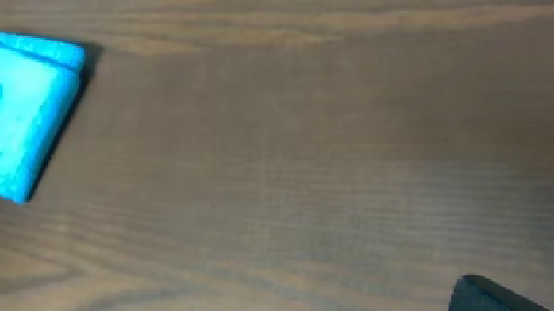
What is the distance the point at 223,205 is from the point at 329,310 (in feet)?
0.304

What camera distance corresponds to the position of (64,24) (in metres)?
0.459

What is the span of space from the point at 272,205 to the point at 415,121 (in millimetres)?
99

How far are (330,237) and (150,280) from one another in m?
0.121

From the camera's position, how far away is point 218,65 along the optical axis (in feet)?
1.265

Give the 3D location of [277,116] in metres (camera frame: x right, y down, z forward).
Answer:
(-0.001, -0.026, 0.353)

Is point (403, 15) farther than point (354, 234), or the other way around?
point (403, 15)

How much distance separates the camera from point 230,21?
15.70 inches

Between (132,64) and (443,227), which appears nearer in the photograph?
(443,227)

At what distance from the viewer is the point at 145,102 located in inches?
15.46

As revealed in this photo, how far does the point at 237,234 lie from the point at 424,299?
112 millimetres

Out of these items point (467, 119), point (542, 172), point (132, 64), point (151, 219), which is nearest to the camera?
point (542, 172)

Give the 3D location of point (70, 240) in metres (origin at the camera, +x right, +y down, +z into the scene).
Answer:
(-0.152, 0.063, 0.363)

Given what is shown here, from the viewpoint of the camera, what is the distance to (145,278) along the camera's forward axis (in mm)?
334

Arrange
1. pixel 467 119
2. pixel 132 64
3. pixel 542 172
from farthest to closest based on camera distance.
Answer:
1. pixel 132 64
2. pixel 467 119
3. pixel 542 172

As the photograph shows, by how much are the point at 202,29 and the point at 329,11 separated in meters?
0.101

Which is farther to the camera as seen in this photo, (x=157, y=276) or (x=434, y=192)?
(x=157, y=276)

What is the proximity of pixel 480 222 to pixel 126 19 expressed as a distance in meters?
0.317

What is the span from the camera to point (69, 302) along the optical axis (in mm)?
344

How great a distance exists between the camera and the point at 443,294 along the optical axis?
0.932ft

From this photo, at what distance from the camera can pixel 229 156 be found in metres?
0.353

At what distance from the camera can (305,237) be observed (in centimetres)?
31.6

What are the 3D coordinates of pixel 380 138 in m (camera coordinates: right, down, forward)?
(0.061, -0.010, 0.326)
